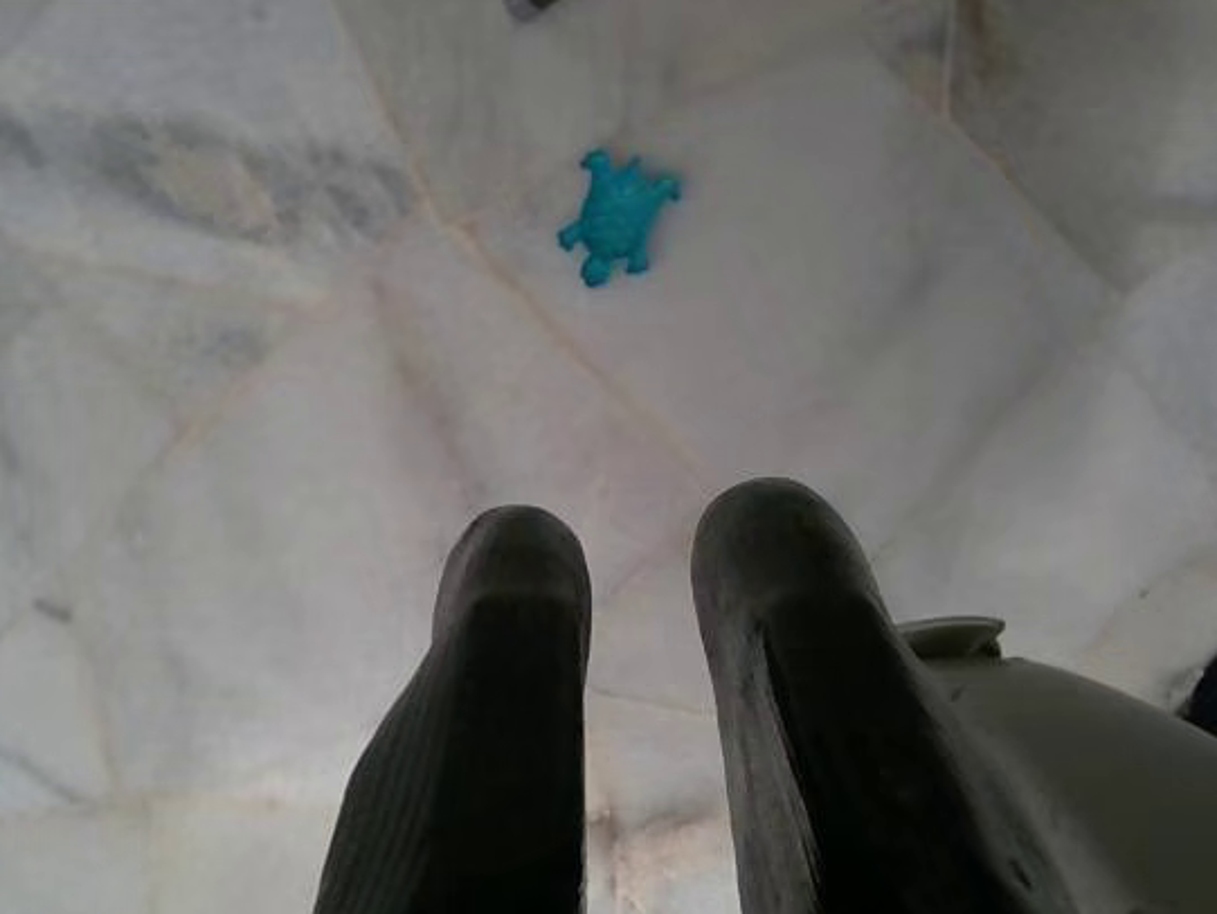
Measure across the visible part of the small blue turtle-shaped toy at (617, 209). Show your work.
True size ≈ 9.2 cm
Endpoints: (586, 282), (639, 161)
Size in pixels = √((639 − 586)² + (282 − 161)²) = 132 px
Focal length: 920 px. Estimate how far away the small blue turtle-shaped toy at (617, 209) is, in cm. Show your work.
Depth = focal length × true size / size in pixels = 920 × 9.2 / 132 = 64.1 cm
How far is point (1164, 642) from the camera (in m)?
0.621
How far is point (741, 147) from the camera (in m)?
0.645
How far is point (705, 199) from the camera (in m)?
0.647
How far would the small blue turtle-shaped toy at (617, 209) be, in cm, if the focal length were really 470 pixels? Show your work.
Depth = focal length × true size / size in pixels = 470 × 9.2 / 132 = 32.8 cm
